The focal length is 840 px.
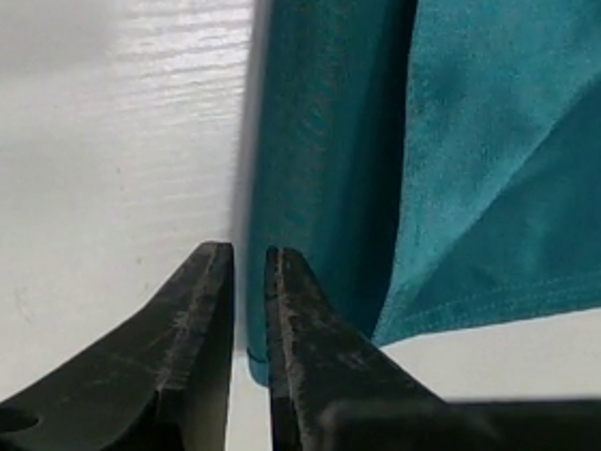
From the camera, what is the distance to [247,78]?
8.01 inches

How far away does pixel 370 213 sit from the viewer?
235 mm

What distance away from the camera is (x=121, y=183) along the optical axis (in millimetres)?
204

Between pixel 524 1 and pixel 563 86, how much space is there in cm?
3.0

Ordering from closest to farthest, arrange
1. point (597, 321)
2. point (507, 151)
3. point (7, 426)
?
point (7, 426)
point (507, 151)
point (597, 321)

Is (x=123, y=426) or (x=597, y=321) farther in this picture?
(x=597, y=321)

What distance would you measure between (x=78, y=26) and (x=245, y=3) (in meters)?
0.04

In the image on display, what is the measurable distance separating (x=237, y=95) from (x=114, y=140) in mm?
32

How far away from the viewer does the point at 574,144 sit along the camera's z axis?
0.26 m

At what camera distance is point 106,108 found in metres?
0.19

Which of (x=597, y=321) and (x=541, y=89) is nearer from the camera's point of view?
(x=541, y=89)

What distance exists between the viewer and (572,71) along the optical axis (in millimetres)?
237

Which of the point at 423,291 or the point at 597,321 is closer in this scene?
the point at 423,291

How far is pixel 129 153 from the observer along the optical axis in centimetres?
20.1

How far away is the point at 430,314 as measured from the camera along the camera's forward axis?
263mm

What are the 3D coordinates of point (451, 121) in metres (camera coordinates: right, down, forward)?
(0.041, -0.029, 0.230)

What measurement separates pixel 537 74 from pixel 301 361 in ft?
0.55

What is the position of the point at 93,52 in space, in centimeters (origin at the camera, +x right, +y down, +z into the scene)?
(-4.7, -3.9, 18.5)

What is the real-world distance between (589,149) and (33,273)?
167mm

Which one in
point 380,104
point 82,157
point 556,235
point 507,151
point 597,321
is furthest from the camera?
point 597,321

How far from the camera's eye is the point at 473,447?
34mm

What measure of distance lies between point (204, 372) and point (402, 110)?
0.426 ft

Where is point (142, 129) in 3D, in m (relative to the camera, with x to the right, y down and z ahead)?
(-0.038, -0.023, 0.199)
